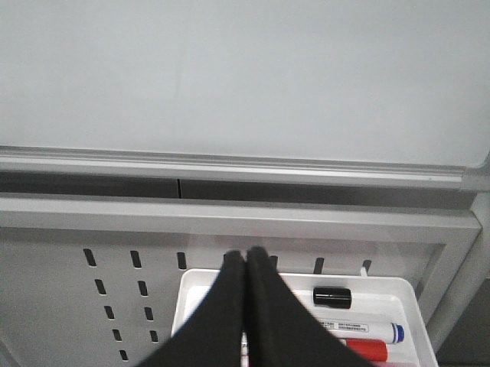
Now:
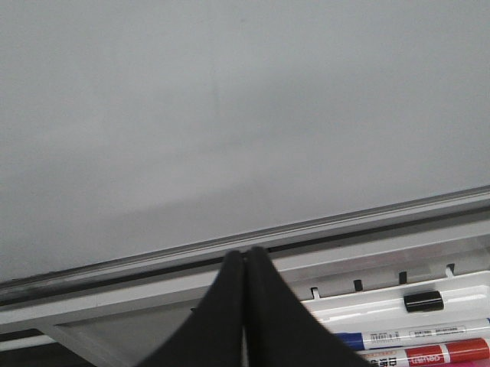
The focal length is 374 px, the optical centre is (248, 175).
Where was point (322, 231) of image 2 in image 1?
[256, 175]
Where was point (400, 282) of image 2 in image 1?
[314, 271]
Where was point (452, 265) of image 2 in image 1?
[368, 263]
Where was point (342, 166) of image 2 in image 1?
[295, 104]
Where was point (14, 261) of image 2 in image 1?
out of view
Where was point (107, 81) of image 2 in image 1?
out of view
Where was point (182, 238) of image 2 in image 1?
[100, 142]
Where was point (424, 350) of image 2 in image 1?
hidden
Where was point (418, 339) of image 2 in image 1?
hidden
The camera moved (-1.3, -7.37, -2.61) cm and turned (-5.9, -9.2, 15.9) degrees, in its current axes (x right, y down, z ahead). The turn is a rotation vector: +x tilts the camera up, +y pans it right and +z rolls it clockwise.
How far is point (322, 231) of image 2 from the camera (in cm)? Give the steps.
Match in image 1: (256, 175)
Lens distortion: small
Without the rotation = (256, 175) rotated by (5.9, 9.2, -15.9) degrees = (311, 126)
Shift in y = 126 - 231 = -105 px
Pixels from centre = 126 - 175 = -49 px
Depth = (focal length * move down - pixels from centre * move ahead) / shift = (374 * (-7.37) - (-49) * (-2.61)) / (-105) = (-2756.38 - 127.89) / (-105) = -2884.27 / (-105) = 27.5 cm
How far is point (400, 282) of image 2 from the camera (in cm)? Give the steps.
Match in image 1: (314, 271)
Lens distortion: small
Without the rotation = (314, 271) rotated by (5.9, 9.2, -15.9) degrees = (395, 204)
Shift in y = 204 - 282 = -78 px
Pixels from centre = 204 - 175 = 29 px
Depth = (focal length * move down - pixels from centre * move ahead) / shift = (374 * (-7.37) - 29 * (-2.61)) / (-78) = (-2756.38 - (-75.69)) / (-78) = -2680.69 / (-78) = 34.4 cm
